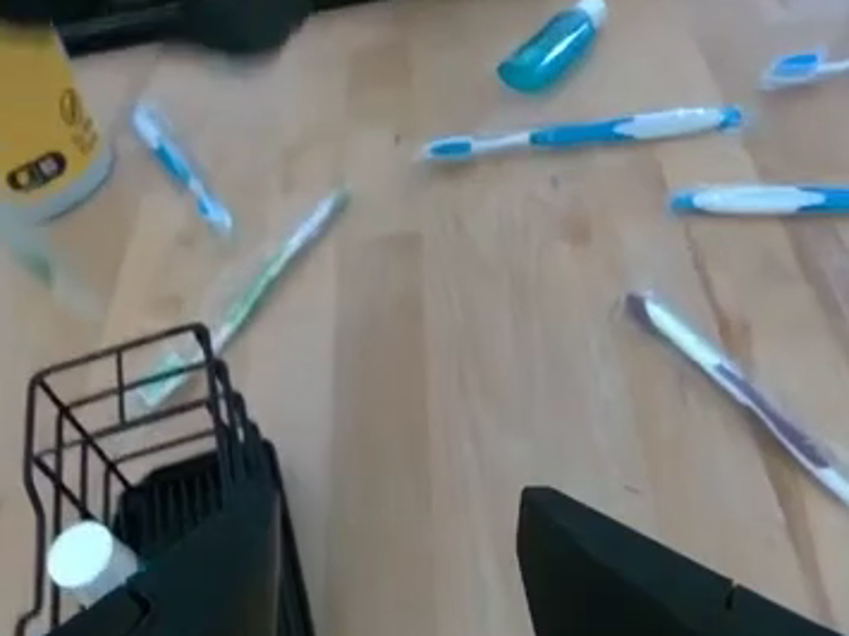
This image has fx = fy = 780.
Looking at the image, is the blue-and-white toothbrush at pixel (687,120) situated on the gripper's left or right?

right

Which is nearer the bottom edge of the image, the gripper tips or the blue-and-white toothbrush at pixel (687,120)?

the gripper tips

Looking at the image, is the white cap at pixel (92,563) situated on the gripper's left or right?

left

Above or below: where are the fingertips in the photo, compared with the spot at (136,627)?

above

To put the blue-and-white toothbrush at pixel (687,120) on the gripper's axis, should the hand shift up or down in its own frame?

up

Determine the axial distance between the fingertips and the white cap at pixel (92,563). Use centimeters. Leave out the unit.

11.1

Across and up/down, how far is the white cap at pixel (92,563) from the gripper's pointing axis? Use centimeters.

left by 8.3 / down by 8.2

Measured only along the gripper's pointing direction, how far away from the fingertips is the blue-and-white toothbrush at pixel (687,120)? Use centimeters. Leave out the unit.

38.0

